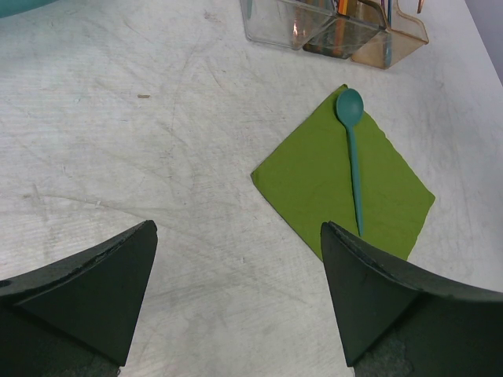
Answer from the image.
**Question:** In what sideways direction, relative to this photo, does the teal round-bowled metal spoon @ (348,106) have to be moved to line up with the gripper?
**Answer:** left

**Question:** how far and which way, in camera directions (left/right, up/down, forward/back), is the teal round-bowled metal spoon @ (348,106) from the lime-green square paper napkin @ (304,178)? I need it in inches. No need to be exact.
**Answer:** 2 right, 4 up, 2 forward

